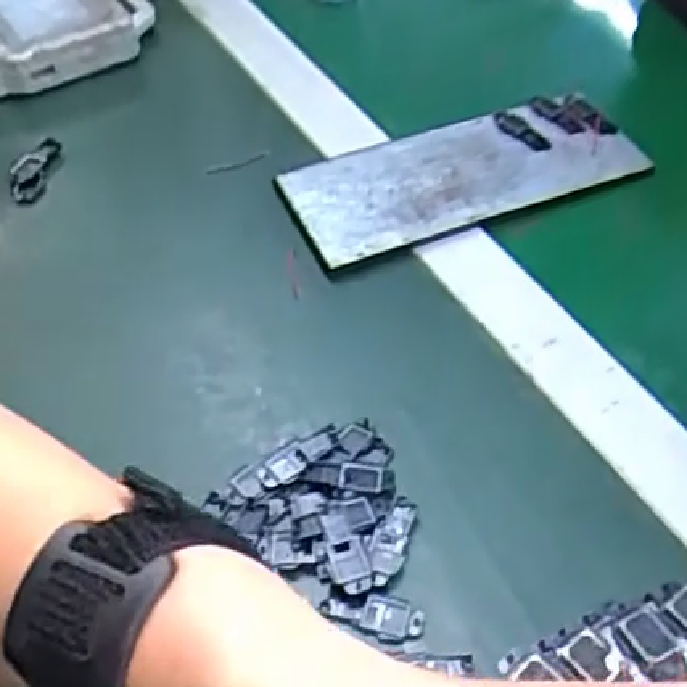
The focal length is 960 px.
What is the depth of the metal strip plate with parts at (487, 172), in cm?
54.1
